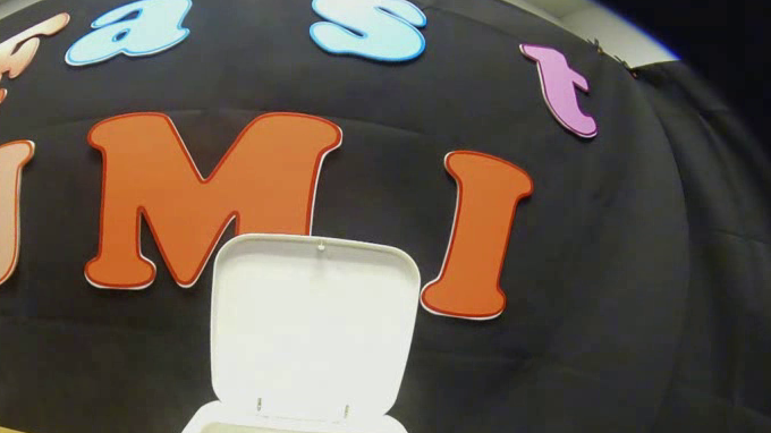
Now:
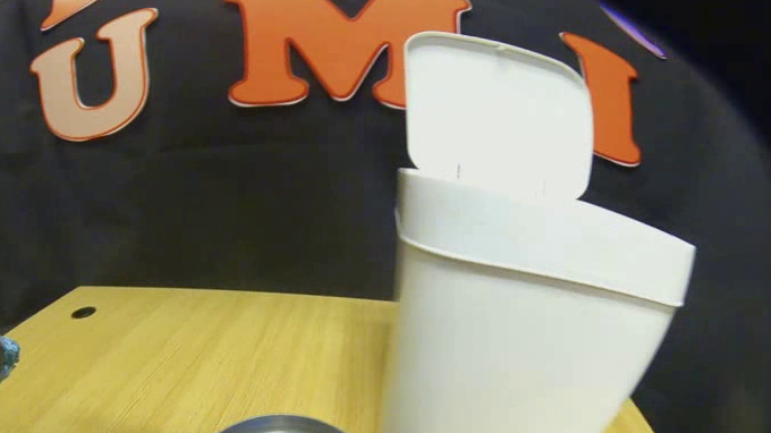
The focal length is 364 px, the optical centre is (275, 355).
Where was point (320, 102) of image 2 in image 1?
[166, 287]
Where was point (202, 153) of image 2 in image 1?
[64, 322]
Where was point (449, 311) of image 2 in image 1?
out of view
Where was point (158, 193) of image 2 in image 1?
[29, 352]
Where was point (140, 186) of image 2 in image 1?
[14, 342]
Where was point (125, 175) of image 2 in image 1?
[2, 328]
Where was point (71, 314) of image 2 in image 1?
out of view
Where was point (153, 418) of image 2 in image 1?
out of view
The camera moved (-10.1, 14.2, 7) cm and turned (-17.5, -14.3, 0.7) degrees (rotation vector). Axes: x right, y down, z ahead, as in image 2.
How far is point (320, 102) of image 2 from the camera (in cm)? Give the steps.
Match in image 1: (166, 287)
Lens distortion: too large to triangulate
Depth ≈ 40.2 cm
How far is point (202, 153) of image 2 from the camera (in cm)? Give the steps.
Match in image 1: (64, 322)
Lens distortion: too large to triangulate
Depth ≈ 50.5 cm
